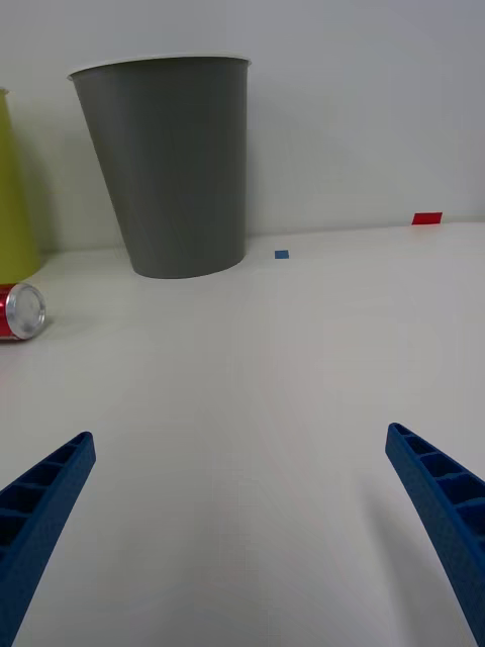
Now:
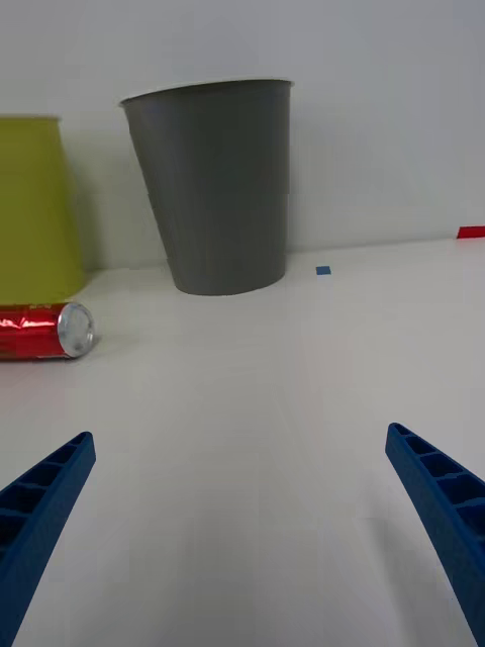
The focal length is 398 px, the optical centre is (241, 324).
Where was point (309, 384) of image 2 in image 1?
[262, 364]
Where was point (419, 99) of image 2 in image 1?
[376, 85]
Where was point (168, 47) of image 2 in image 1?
[122, 17]
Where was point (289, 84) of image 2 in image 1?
[246, 63]
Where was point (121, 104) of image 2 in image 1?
[71, 77]
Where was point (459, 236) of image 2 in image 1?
[414, 222]
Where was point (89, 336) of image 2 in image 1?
[41, 317]
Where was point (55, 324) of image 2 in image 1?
[3, 304]
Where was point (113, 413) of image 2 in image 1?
[64, 396]
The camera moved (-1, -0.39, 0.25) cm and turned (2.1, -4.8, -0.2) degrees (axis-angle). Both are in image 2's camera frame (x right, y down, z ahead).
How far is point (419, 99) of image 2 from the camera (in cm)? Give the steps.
In image 1: (376, 85)
Lens distortion: small
Without the rotation = (376, 85) rotated by (-2.1, 4.8, 0.2) degrees = (412, 98)
Parallax in x = 412 - 419 = -7 px, too small to triangulate
Depth ≈ 53.3 cm
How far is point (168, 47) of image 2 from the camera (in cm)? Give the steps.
In image 1: (122, 17)
Lens distortion: small
Without the rotation = (122, 17) rotated by (-2.1, 4.8, 0.2) degrees = (161, 45)
Parallax in x = 161 - 168 = -7 px, too small to triangulate
Depth ≈ 52.7 cm
